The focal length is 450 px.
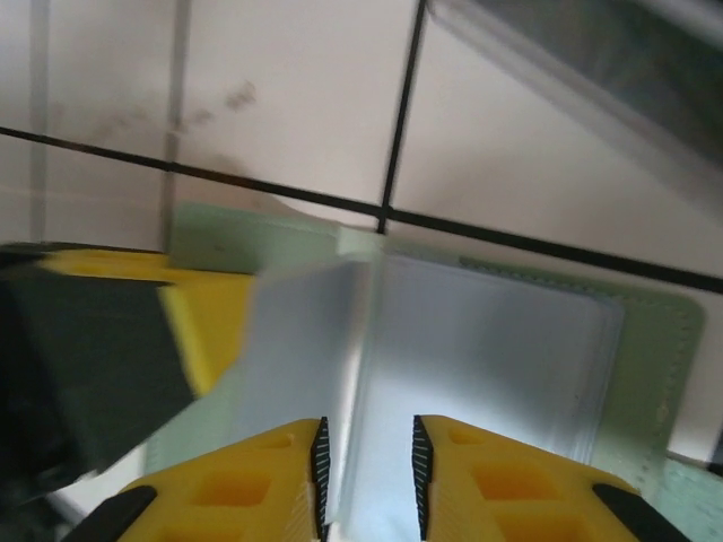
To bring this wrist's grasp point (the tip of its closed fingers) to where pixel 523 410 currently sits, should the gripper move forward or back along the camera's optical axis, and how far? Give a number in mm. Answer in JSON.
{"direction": "forward", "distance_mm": 31}

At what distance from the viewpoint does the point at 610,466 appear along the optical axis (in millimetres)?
116

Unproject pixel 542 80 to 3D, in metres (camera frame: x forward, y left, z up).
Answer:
(0.116, -0.048, 0.051)

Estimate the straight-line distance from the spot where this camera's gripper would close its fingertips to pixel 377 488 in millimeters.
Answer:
71

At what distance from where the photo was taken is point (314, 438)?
0.078 m

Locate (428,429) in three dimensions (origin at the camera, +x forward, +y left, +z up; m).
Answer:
(0.081, -0.012, -0.028)

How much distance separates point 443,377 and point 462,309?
0.87 inches

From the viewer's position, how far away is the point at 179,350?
12.6 cm

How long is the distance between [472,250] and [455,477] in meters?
0.077

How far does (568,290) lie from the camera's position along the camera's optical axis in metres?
0.117

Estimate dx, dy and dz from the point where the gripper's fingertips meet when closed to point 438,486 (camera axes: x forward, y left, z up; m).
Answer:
(-0.025, -0.010, 0.002)

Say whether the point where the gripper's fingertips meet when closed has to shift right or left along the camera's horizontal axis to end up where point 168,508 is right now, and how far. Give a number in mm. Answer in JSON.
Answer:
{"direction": "left", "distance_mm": 27}

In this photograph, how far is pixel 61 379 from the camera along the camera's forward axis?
0.373ft

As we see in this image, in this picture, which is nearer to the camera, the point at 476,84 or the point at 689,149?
the point at 689,149

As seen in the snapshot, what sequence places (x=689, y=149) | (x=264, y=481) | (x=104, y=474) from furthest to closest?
1. (x=104, y=474)
2. (x=689, y=149)
3. (x=264, y=481)

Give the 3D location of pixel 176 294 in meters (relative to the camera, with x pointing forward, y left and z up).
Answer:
(0.122, 0.051, -0.005)

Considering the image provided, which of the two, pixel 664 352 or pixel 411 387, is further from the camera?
pixel 411 387

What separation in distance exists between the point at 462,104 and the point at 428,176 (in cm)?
2.2

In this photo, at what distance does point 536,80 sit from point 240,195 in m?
0.108

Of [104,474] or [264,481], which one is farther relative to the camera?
[104,474]

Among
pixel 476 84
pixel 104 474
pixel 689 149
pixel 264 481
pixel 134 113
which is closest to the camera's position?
pixel 264 481

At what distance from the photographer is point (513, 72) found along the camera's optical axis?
0.119 m

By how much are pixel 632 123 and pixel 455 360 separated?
77mm

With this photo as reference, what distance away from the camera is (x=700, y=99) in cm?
10.1

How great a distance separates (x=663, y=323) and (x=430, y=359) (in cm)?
6.2

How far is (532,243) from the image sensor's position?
12.2 cm

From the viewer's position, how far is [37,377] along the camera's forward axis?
0.115 metres
